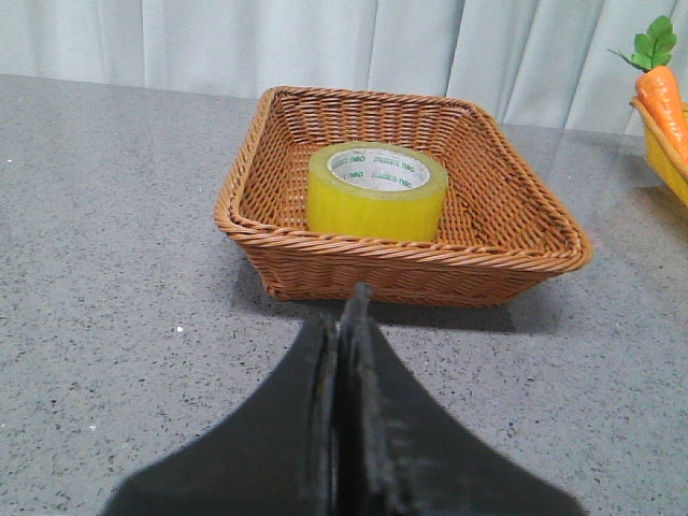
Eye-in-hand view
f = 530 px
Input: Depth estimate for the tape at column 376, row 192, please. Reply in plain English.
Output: Roughly 379 mm from the viewpoint.
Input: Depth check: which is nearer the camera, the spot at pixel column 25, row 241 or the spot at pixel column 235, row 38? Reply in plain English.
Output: Looks like the spot at pixel column 25, row 241.
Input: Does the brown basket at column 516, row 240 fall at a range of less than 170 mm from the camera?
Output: No
